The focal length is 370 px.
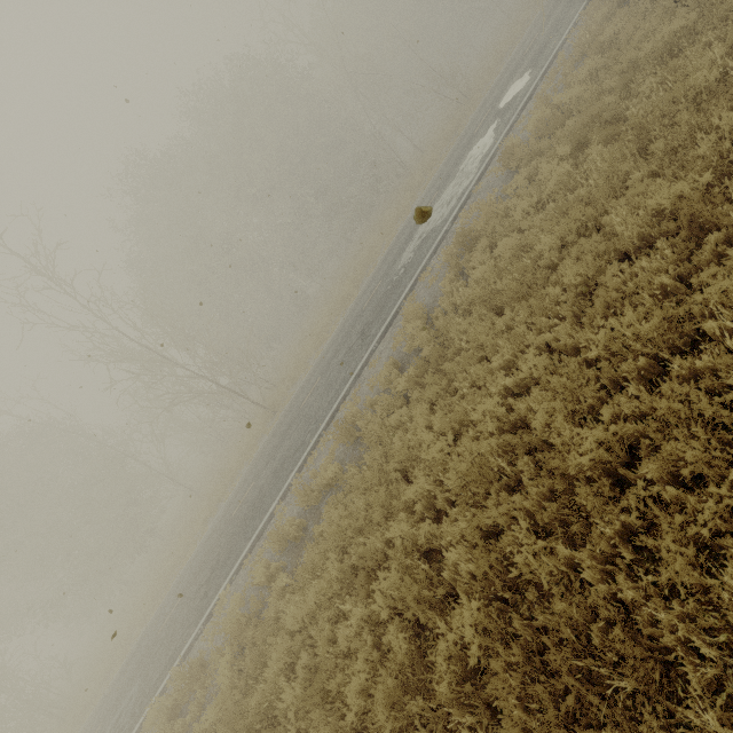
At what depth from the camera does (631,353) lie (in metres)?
4.04

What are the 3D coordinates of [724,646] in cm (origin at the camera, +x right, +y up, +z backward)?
(252, -197, -258)

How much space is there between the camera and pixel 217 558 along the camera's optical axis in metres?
13.0

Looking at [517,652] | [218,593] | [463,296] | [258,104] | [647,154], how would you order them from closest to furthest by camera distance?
[517,652] → [647,154] → [463,296] → [218,593] → [258,104]

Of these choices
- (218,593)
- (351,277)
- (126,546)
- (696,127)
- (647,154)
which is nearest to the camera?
(696,127)

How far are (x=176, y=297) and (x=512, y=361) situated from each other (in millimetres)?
30771

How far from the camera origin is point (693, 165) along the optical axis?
451cm

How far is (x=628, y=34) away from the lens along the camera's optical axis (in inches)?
350

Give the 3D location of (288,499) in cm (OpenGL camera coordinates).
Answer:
(-237, -402, -1105)

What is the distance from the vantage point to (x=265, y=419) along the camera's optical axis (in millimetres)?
21250

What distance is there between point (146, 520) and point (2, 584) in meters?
11.0

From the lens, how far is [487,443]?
5.01m

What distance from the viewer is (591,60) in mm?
9531

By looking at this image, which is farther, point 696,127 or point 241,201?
point 241,201

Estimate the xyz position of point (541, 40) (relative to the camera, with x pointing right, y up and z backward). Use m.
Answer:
(7.83, 14.61, -16.44)

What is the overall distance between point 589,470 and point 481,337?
3218 mm

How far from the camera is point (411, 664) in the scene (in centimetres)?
429

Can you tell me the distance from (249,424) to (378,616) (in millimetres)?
3556

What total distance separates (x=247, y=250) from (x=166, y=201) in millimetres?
7800

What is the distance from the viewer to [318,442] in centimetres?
1156

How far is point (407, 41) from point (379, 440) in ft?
95.3

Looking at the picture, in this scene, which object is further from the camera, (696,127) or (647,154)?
(647,154)
